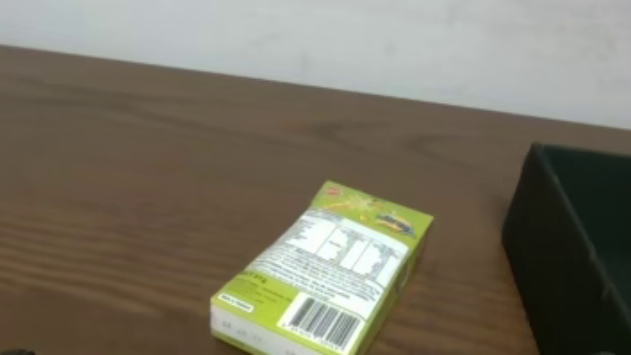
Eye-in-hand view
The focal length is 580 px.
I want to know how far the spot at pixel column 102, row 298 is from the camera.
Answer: Its depth is about 326 mm.
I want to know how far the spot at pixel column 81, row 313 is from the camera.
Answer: Its depth is about 316 mm.
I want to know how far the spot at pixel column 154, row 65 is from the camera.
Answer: Its depth is about 620 mm.
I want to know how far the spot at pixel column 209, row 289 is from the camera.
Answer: Its depth is about 343 mm.
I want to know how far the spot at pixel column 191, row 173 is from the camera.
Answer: Its depth is about 448 mm.
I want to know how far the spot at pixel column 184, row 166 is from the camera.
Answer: Its depth is about 455 mm.
